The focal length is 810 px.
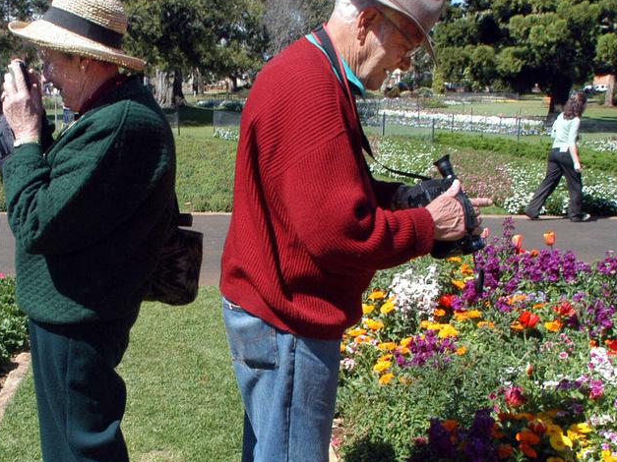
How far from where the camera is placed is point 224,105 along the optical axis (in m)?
38.7

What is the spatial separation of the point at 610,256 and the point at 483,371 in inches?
79.0

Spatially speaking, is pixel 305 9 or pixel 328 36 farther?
pixel 305 9

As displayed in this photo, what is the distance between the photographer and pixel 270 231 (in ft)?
7.29

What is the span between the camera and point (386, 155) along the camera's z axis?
16929 mm

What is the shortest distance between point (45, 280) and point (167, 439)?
186 cm

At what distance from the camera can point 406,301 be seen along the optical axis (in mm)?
4783

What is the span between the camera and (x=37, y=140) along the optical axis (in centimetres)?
228

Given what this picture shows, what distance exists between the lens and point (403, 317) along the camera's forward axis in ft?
15.7

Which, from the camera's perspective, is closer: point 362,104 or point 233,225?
point 233,225

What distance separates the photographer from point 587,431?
3.06 metres

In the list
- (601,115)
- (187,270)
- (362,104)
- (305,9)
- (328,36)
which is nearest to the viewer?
(328,36)

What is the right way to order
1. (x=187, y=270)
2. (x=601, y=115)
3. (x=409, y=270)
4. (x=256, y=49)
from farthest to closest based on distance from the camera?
(x=601, y=115) → (x=256, y=49) → (x=409, y=270) → (x=187, y=270)

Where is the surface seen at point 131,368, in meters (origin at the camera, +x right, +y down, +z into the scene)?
(-1.11, 0.86, 4.96)

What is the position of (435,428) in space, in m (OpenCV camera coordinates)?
(0.47, 0.74, 3.09)

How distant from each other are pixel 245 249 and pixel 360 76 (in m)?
0.56

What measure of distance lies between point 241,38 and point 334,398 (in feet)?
110

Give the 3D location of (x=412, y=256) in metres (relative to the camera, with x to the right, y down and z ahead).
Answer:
(0.26, 0.06, 2.09)

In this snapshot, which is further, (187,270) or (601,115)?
(601,115)

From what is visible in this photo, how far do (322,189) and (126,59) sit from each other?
78 centimetres

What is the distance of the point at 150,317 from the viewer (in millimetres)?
6193

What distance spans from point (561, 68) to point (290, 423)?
2974cm

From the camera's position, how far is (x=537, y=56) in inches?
1154
